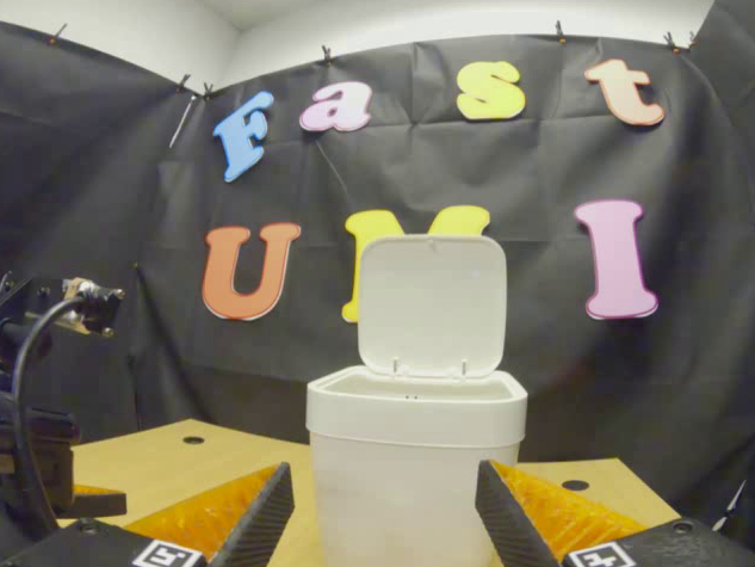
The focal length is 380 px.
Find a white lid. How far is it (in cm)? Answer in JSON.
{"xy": [429, 275], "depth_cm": 48.8}
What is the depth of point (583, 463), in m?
0.694
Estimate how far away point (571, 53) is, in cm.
84.6
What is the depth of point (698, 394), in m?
0.618
